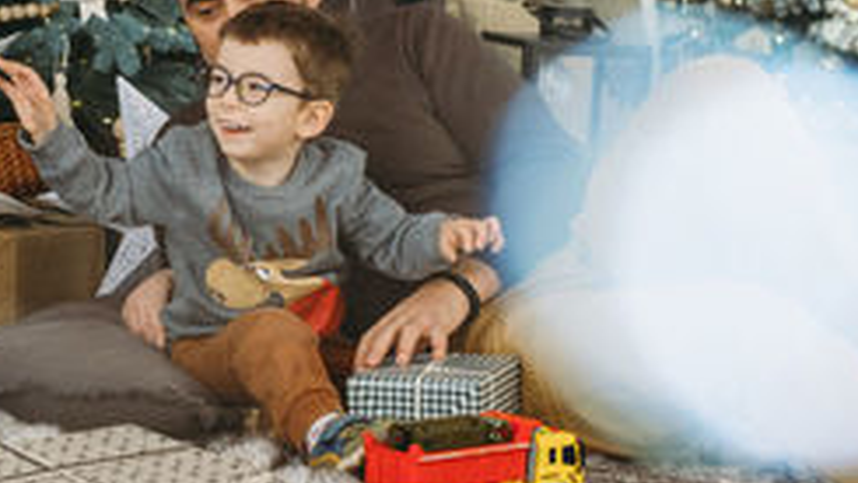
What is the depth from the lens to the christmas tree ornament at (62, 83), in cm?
362.5
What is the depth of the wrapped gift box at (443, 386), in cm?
244.9
